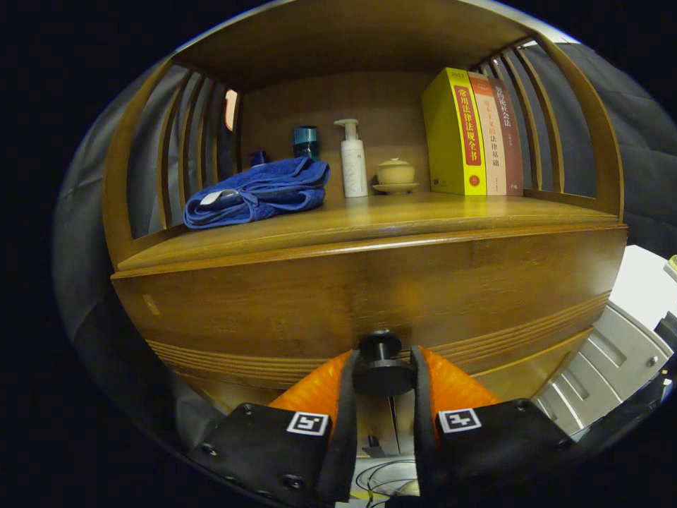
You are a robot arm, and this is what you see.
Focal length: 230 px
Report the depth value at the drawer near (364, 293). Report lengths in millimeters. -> 129 mm
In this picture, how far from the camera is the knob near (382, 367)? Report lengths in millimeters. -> 105 mm
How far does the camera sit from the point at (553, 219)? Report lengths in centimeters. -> 11.4 cm
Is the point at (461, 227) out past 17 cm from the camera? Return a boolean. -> false
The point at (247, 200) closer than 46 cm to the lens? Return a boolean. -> true
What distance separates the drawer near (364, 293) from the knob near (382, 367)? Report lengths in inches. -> 1.9 in
